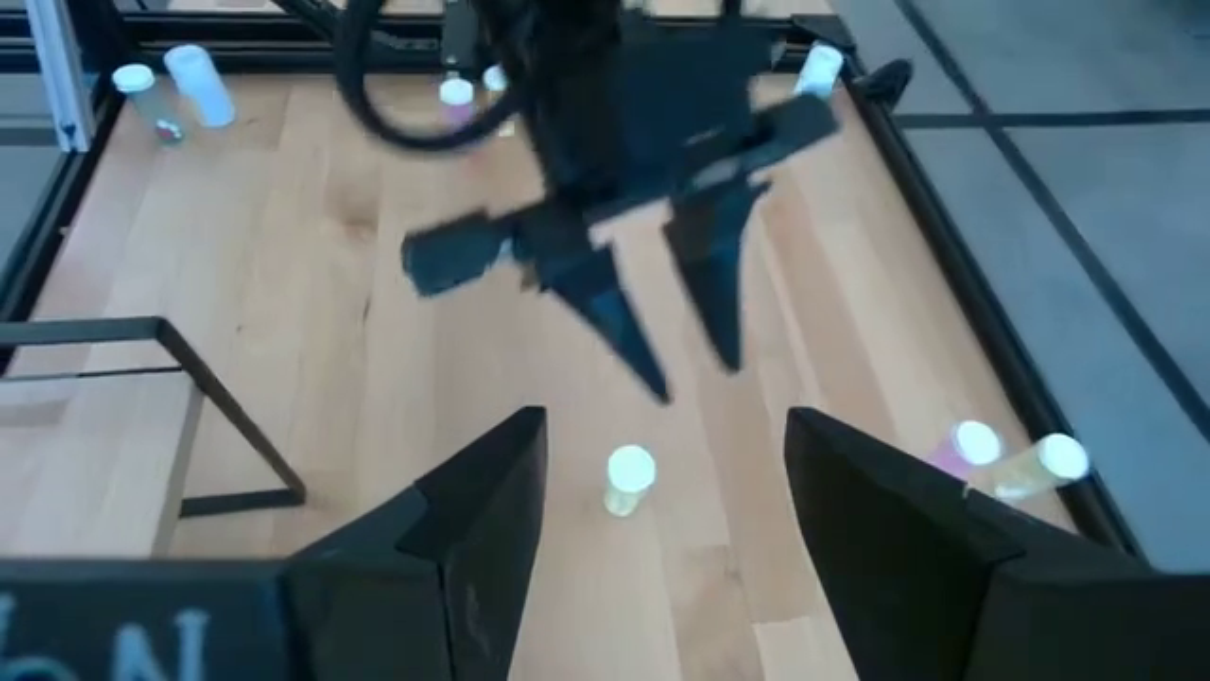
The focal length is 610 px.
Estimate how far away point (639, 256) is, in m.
0.51
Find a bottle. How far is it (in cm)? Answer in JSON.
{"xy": [133, 76], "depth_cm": 48.9}
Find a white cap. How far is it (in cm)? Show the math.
Pixel: (632, 464)
Edges: (607, 469), (655, 469)
Span in pixels = 655 - 607 = 48 px
True span ≈ 2.7 cm
Distance = focal length × true span / span in pixels = 610 × 2.7 / 48 = 34.3 cm
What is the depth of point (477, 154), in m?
0.56
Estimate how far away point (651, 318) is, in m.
0.48
